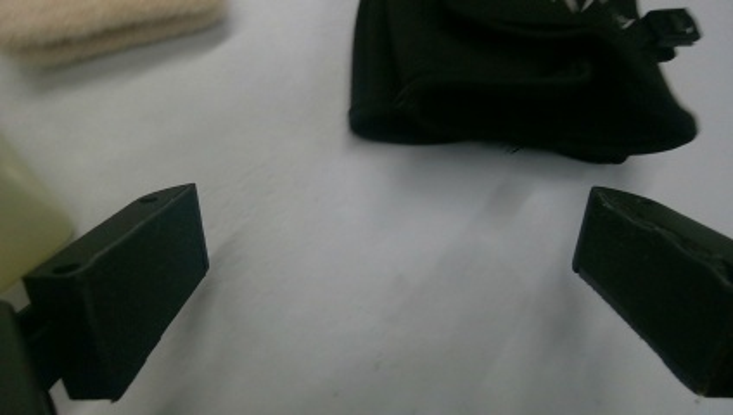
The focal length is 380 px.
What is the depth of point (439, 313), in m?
0.10
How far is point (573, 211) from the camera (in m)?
0.12
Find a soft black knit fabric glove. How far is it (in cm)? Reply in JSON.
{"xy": [521, 73], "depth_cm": 10.0}
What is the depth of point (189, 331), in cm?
9.7
